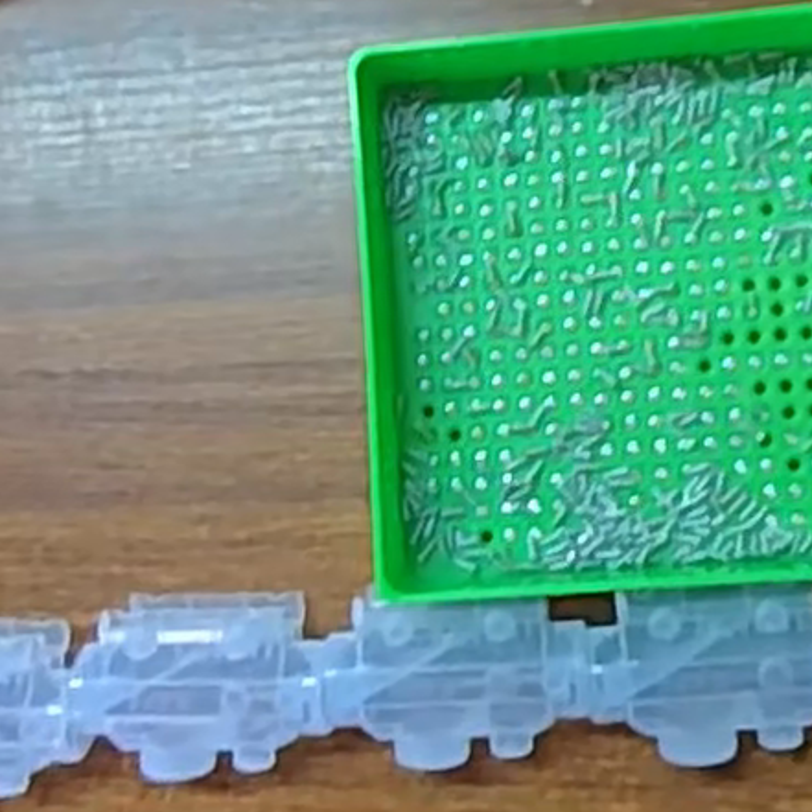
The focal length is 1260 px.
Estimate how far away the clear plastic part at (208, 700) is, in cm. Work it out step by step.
Edge pixels: (69, 685), (315, 685)
True span ≈ 6.6 cm
Span in pixels = 315 - 69 = 246 px
Distance from the camera = focal length × true span / span in pixels = 1260 × 6.6 / 246 = 33.8 cm
